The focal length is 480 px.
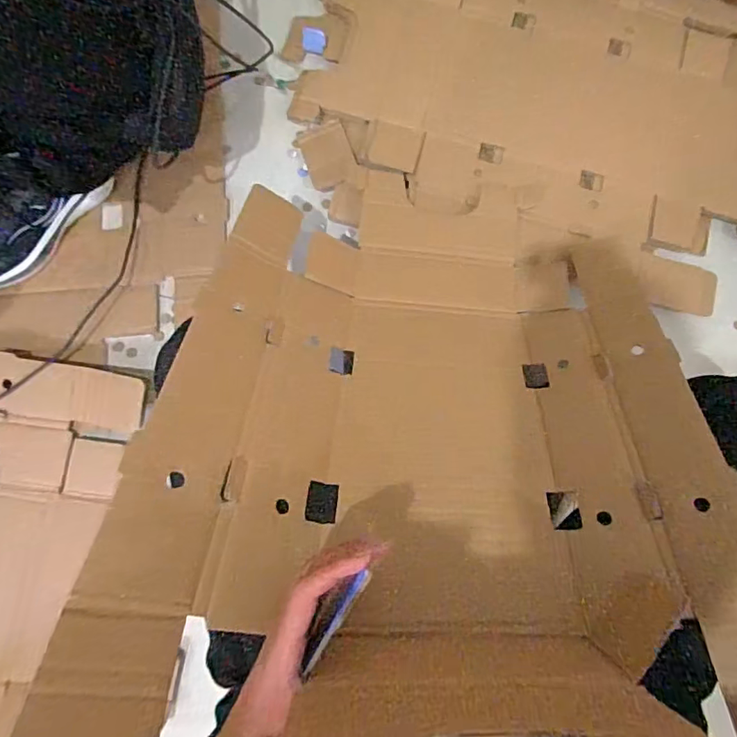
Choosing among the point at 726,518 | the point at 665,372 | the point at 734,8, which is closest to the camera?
the point at 726,518

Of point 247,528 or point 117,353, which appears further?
point 117,353

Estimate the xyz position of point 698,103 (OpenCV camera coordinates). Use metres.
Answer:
(0.575, -0.459, 0.700)

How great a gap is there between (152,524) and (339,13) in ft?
2.65

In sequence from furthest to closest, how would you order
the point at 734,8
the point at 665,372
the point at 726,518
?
the point at 734,8 → the point at 665,372 → the point at 726,518

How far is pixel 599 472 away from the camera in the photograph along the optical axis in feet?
1.70

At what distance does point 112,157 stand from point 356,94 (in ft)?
1.22

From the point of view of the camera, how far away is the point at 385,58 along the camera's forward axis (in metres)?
0.74

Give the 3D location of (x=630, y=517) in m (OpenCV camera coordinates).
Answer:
(0.273, 0.152, 0.486)

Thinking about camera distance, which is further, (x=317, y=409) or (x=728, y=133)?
(x=728, y=133)

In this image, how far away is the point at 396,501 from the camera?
51.8cm

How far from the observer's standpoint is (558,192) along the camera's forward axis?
71.4cm

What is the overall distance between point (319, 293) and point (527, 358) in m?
0.29

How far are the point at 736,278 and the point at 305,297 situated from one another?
703 mm

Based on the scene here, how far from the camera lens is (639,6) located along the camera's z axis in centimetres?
67.8

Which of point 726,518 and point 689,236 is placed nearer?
point 726,518

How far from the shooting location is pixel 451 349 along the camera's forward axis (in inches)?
25.90

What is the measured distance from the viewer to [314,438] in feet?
1.76

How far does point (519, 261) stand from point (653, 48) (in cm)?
46.6

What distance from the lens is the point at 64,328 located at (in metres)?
0.79

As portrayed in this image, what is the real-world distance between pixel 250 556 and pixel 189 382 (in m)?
0.16

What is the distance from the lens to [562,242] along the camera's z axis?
2.318 feet

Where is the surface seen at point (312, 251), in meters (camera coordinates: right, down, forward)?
(-0.072, -0.164, 0.658)
